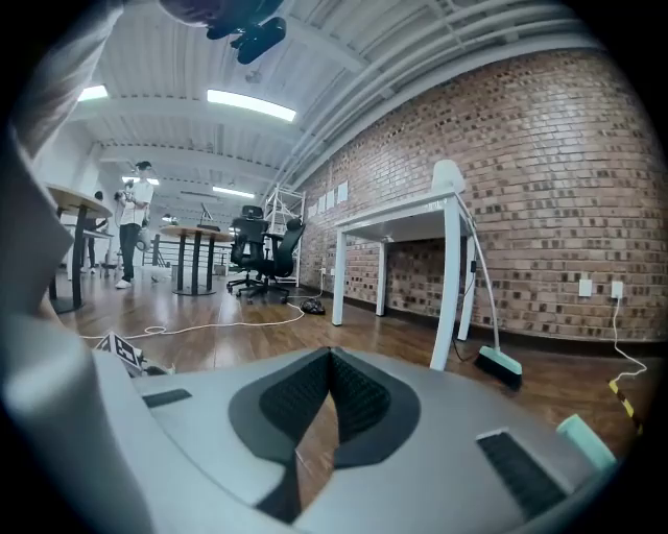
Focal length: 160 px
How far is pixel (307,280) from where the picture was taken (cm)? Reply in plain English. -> The camera is separated from pixel (307,280) by 269.8 cm.
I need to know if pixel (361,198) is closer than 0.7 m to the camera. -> No.
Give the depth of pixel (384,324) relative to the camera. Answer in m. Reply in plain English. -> The distance from the camera to pixel (384,324) is 1.128 m.
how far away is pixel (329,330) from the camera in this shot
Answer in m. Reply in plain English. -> Pixel (329,330) sits 0.997 m from the camera.
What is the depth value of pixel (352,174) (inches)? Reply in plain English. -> The distance between the lens and pixel (352,174) is 72.8 in.
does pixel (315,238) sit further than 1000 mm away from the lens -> Yes.
